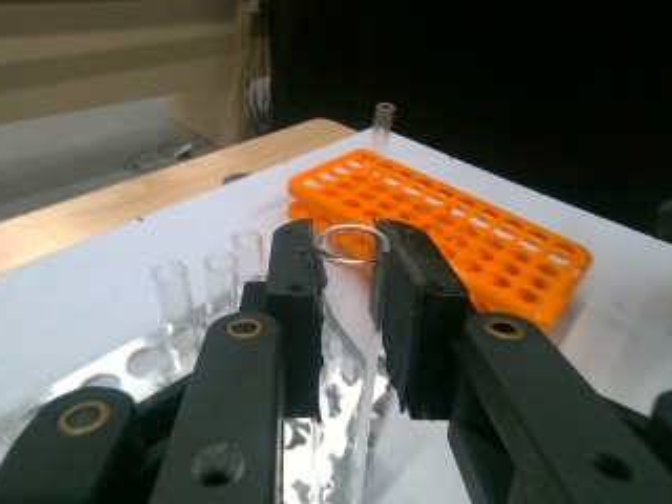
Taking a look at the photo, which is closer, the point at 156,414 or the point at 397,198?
the point at 156,414

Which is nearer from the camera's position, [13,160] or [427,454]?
[427,454]

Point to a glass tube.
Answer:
(349, 244)

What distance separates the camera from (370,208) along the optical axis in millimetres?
394

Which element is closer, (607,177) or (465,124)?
(607,177)

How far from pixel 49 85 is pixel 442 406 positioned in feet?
5.259

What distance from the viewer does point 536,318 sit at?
31.7cm

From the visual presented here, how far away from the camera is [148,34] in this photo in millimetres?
1463

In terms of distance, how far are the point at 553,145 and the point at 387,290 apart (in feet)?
3.735

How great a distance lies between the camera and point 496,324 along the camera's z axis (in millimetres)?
78

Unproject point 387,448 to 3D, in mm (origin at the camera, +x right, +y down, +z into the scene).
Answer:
(30, 116, 273)

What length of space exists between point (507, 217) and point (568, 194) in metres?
0.798

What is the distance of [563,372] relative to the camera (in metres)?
0.066

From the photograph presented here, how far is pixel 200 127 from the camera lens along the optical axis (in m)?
2.039

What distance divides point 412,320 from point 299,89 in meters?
1.493

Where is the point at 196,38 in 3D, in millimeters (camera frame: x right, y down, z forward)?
(-502, -765, 1593)

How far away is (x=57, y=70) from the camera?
1.309 m

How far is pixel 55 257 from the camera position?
0.356 m
